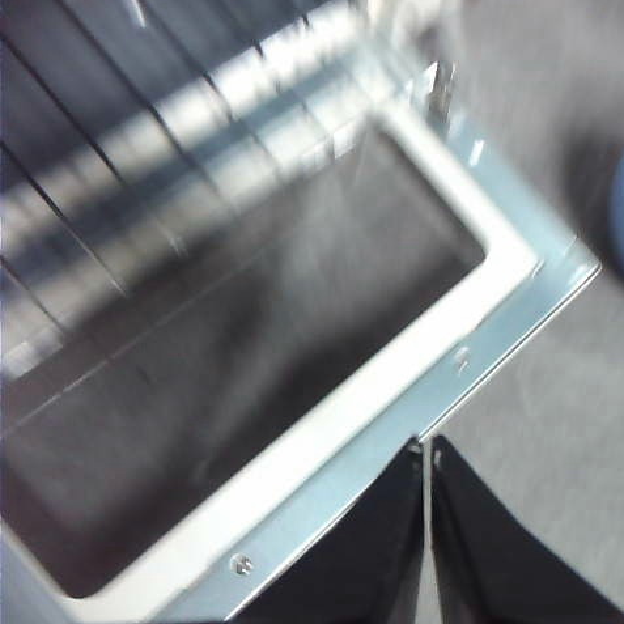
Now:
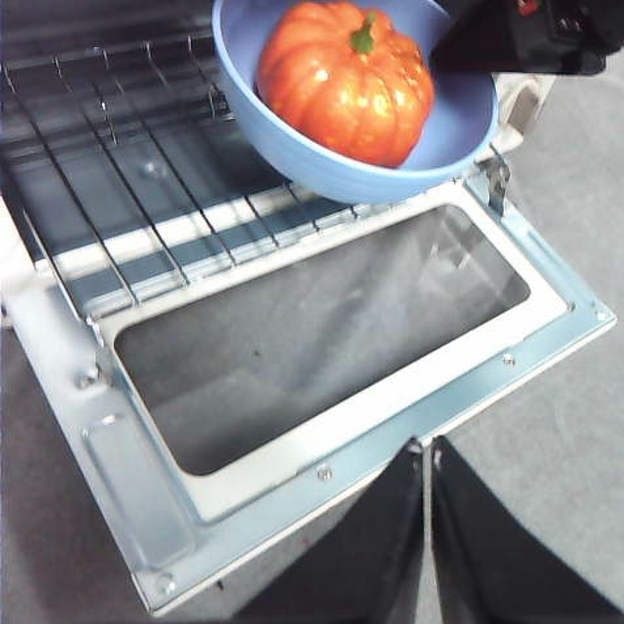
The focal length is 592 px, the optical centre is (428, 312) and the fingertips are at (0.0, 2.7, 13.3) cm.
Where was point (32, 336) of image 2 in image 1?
out of view
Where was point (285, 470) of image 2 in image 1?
[195, 565]
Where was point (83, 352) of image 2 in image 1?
out of view
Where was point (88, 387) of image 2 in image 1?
out of view
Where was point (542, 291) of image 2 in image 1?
[507, 240]
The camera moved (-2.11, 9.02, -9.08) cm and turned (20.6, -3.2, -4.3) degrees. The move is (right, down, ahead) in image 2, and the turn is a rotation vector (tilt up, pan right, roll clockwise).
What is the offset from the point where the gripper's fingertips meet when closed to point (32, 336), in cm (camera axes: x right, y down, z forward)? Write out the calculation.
Match in image 1: out of view, so can't triangulate
Estimated depth: about 28.2 cm
Right of the camera: about -18.7 cm
Down from the camera: about 1.2 cm
From the fingertips = (right, down, depth) - fingertips = (-18.7, 1.2, 28.2) - (0.0, 2.7, 13.3) = (-18.7, -1.5, 14.9) cm
Between the fingers? no
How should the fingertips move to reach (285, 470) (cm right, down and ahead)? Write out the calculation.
Match in image 1: (195, 565)
Lens distortion: small
Without the rotation = (195, 565) rotated by (-20.6, 3.2, 4.3) degrees = (146, 842)
Parallax in y = 842 - 470 = 372 px
Pixels from centre = 842 - 312 = 530 px
Depth = (focal length * move down - pixels from centre * move ahead) / parallax = (592 * 9.02 - 530 * (-9.08)) / 372 = (5339.84 - (-4812.4)) / 372 = 10152.24 / 372 = 27.3 cm
Right of the camera = (x - centre x) * depth / focal length = (285 - 428) * 27.3 / 592 = -6.6 cm
Down from the camera = (y - centre y) * depth / focal length = (470 - 312) * 27.3 / 592 = 7.3 cm
From the fingertips = (right, down, depth) - fingertips = (-6.6, 7.3, 27.3) - (0.0, 2.7, 13.3) = (-6.6, 4.6, 14.0) cm
Between the fingers? no
